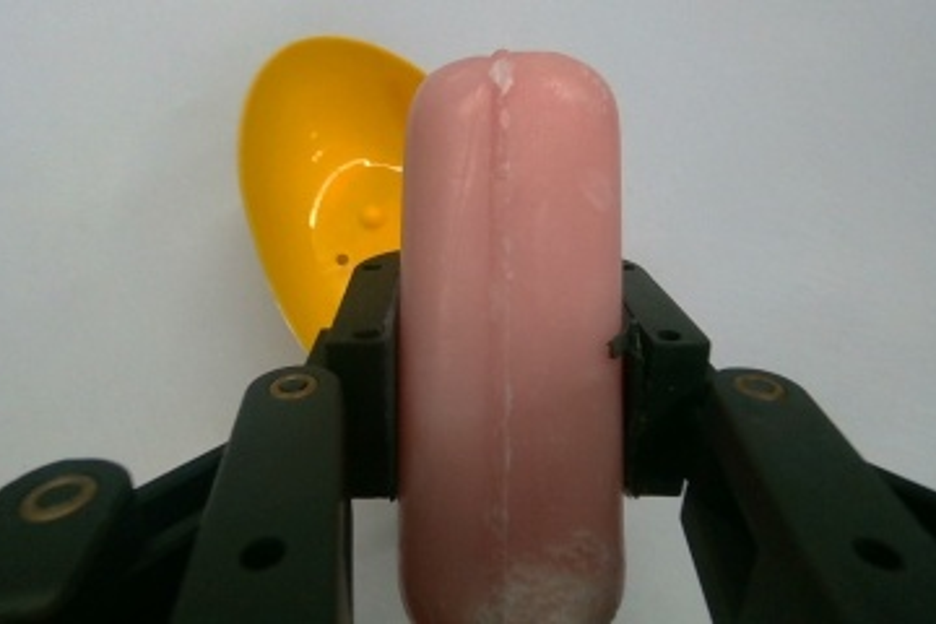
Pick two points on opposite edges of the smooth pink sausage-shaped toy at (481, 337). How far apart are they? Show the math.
True size: about 3.0 cm
Endpoints: (401, 337), (612, 337)
Size in the image = 612 - 401 = 211 px
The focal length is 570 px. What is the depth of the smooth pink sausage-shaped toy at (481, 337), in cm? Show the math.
Distance from the camera = focal length * true size / size in the image = 570 * 3.0 / 211 = 8.1 cm
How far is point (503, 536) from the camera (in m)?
0.074
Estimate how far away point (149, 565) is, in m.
0.062
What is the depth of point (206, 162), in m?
0.205
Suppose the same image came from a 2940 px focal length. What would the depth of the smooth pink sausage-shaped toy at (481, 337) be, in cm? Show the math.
Distance from the camera = focal length * true size / size in the image = 2940 * 3.0 / 211 = 41.8 cm
